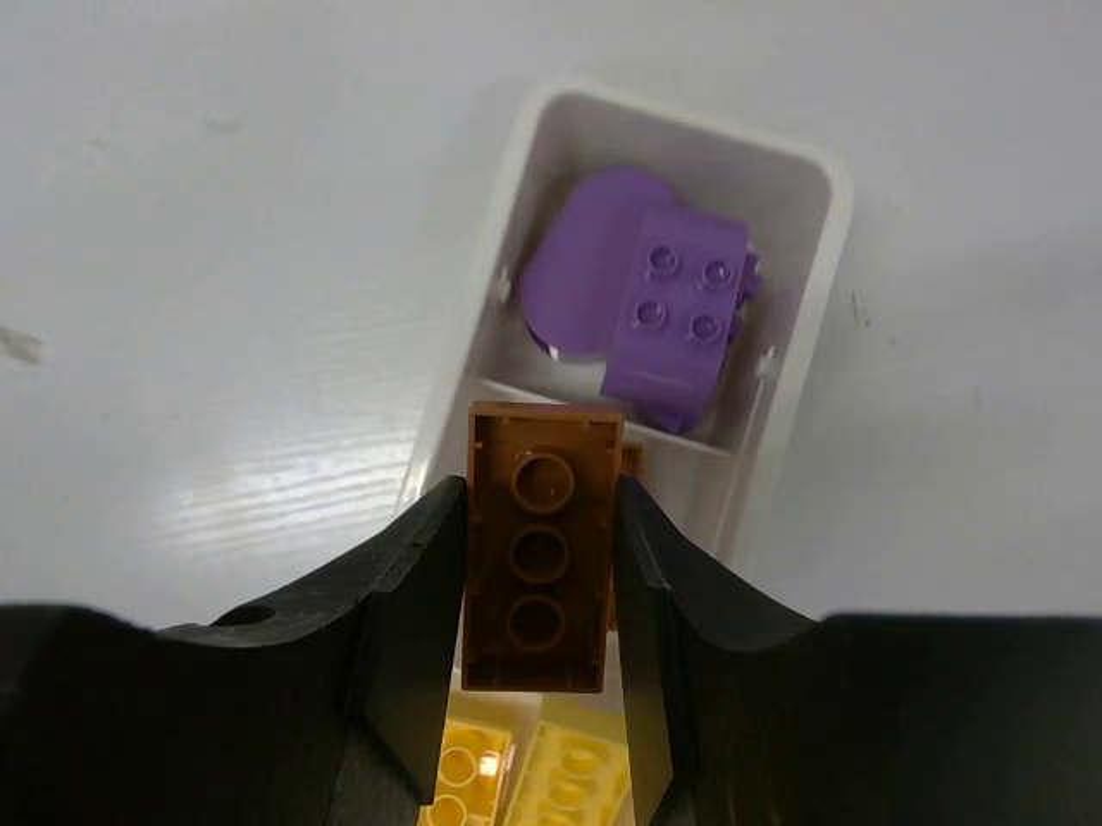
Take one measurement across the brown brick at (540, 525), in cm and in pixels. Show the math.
True size ≈ 5.8 cm
Opposite edges: (532, 689), (547, 406)
Size in the image = sqrt((547 - 532)^2 + (689 - 406)^2) = 283 px
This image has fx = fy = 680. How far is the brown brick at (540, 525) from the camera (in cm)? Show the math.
Depth = focal length * true size / size in the image = 680 * 5.8 / 283 = 13.9 cm
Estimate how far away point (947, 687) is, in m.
0.03
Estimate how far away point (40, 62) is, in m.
0.26
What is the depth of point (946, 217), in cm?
25.2
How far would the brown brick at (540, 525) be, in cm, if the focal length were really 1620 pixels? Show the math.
Depth = focal length * true size / size in the image = 1620 * 5.8 / 283 = 33.2 cm
